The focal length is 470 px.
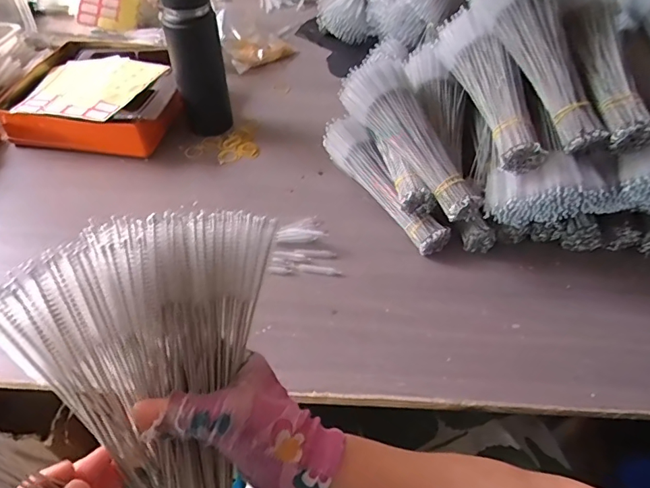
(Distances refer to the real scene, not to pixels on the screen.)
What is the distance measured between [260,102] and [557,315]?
62.0 cm

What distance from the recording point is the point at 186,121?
2.628 feet

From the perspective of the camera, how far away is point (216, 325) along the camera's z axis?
0.31 m

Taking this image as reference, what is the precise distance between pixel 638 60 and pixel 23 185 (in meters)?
0.88

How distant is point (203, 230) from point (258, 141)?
526 mm

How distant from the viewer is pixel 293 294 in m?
0.59

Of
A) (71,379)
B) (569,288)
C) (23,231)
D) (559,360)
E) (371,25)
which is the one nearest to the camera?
(71,379)

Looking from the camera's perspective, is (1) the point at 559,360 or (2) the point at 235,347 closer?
(2) the point at 235,347

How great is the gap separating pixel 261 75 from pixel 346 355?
0.62 m

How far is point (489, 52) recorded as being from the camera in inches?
23.18

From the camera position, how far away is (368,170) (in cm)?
67.5

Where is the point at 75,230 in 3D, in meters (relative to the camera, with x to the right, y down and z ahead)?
(-0.362, -0.019, 0.683)

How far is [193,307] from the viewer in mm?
311

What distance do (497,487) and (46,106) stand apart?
0.78 meters

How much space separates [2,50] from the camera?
881mm

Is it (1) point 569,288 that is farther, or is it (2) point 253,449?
(1) point 569,288

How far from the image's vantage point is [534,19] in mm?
529

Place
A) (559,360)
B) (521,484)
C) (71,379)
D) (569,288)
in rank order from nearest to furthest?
(71,379), (521,484), (559,360), (569,288)

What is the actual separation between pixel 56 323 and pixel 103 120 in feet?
1.67

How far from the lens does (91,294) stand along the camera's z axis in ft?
0.96

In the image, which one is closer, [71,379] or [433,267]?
[71,379]

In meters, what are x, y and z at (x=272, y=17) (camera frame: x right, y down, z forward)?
(-0.125, -0.534, 1.106)

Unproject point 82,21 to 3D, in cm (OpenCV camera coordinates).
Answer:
(-50.8, -46.7, 98.5)
